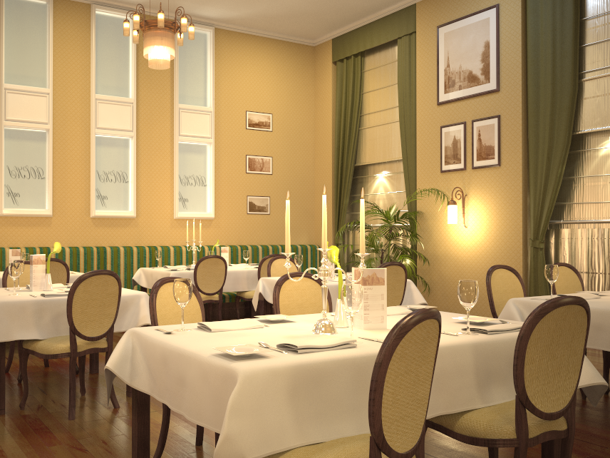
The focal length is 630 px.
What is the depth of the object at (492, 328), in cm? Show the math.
Endpoints: (470, 328), (520, 328)
Actual size ~ 22.4 cm
Size in pixels = 520 - 470 = 50 px
Depth = focal length * actual size / size in pixels = 630 * 22.4 / 50 = 282.2 cm
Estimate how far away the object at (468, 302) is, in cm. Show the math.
Endpoints: (468, 279), (468, 335)
Actual size ~ 23.7 cm
Size in pixels = 335 - 279 = 56 px
Depth = focal length * actual size / size in pixels = 630 * 23.7 / 56 = 266.6 cm
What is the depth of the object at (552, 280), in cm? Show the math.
Endpoints: (551, 263), (551, 296)
Actual size ~ 21.2 cm
Size in pixels = 296 - 263 = 33 px
Depth = focal length * actual size / size in pixels = 630 * 21.2 / 33 = 404.7 cm
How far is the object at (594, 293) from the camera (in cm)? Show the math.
Endpoints: (575, 294), (609, 294)
Actual size ~ 24.6 cm
Size in pixels = 609 - 575 = 34 px
Depth = focal length * actual size / size in pixels = 630 * 24.6 / 34 = 455.8 cm
